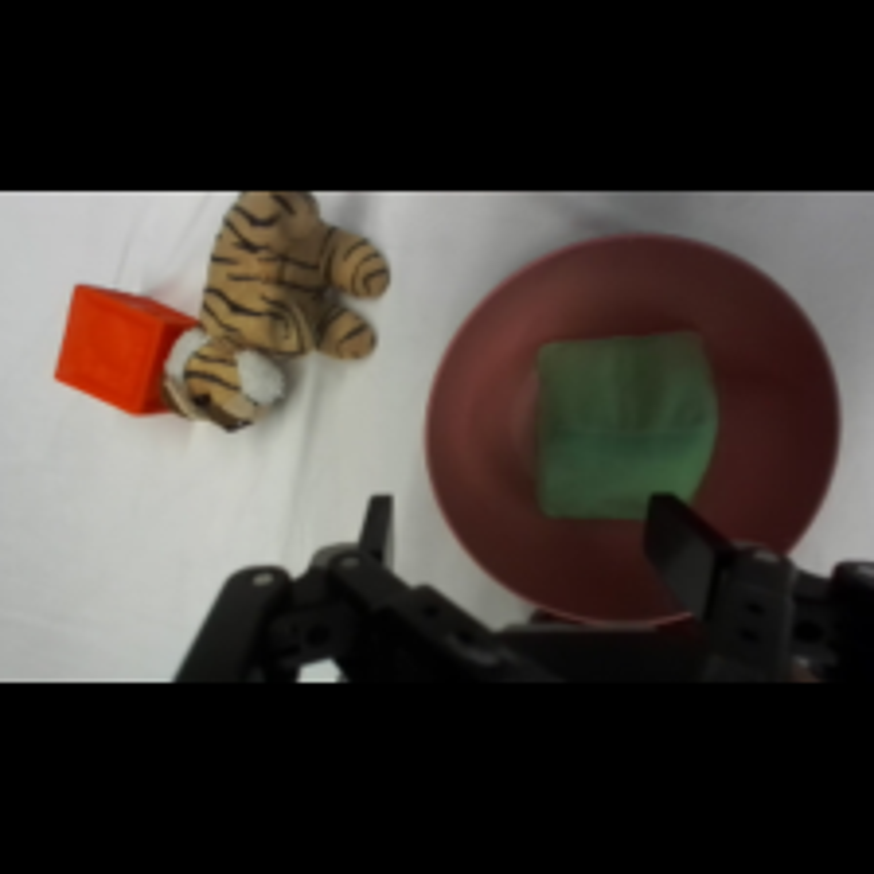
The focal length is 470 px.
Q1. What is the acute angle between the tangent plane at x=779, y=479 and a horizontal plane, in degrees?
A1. 71°.

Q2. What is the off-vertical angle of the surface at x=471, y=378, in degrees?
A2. 29°.

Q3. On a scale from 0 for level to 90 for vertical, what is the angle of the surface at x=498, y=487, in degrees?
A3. 53°.

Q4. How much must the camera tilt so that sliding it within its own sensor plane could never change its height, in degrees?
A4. 12°.

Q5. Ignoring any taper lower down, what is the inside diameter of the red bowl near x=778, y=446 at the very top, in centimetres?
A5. 17.0cm.

